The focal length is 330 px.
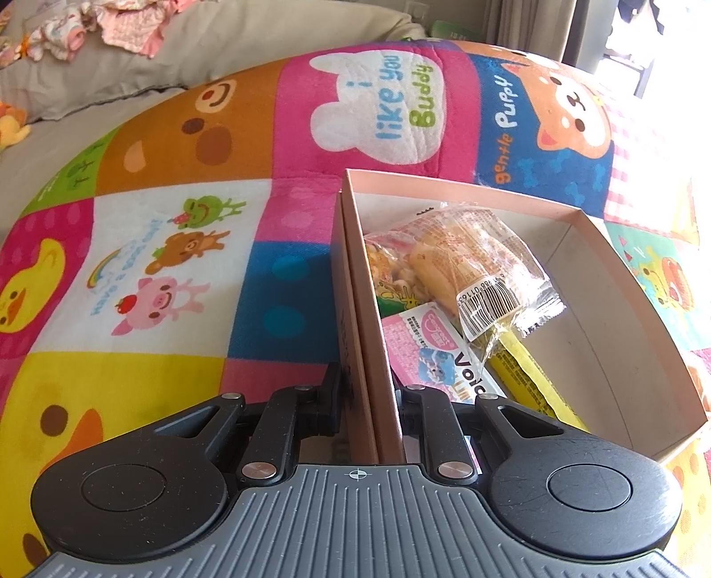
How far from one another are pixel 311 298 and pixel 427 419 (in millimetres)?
130

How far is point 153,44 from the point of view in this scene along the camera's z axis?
59.2 centimetres

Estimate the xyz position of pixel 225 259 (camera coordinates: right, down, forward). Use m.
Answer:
(-0.092, -0.024, 0.218)

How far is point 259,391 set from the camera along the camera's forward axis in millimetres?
155

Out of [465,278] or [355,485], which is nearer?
[355,485]

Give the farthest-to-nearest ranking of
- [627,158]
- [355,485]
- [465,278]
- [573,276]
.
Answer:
1. [627,158]
2. [573,276]
3. [465,278]
4. [355,485]

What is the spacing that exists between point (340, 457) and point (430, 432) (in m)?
0.069

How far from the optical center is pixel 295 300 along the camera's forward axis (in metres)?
0.196

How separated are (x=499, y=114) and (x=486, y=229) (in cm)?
19.4

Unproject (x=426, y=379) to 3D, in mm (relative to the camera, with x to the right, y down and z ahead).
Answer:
(32, 40, 149)

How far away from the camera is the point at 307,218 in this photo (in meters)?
0.252

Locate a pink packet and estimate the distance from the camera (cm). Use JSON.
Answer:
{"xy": [426, 351], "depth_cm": 15.8}

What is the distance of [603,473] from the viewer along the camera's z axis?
48 mm

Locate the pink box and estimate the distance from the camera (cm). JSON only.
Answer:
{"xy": [362, 306], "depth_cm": 11.8}

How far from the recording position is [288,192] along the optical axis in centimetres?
28.2

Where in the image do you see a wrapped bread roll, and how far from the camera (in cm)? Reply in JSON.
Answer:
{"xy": [467, 266], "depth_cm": 15.4}

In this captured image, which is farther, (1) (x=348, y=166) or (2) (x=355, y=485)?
(1) (x=348, y=166)

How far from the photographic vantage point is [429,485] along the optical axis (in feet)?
0.182

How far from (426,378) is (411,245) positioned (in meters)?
0.072

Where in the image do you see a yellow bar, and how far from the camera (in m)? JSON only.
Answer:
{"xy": [528, 382], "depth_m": 0.159}

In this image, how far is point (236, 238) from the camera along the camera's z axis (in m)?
0.236
